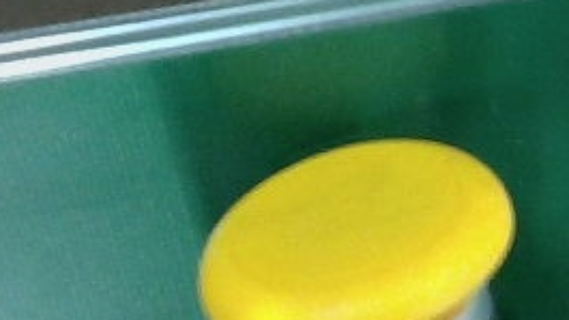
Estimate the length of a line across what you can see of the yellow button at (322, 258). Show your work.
Real size ~ 4.2 cm
Opposite edges: (201, 283), (512, 221)
Apparent size = sqrt((512 - 201)**2 + (283 - 221)**2) = 317 px
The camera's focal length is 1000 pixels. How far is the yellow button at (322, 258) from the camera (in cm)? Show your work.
Depth = focal length * real size / apparent size = 1000 * 4.2 / 317 = 13.2 cm
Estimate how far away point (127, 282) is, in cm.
14.9
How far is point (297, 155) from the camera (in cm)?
14.6
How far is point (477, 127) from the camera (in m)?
0.146
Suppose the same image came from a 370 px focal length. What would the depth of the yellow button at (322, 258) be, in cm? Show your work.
Depth = focal length * real size / apparent size = 370 * 4.2 / 317 = 4.9 cm
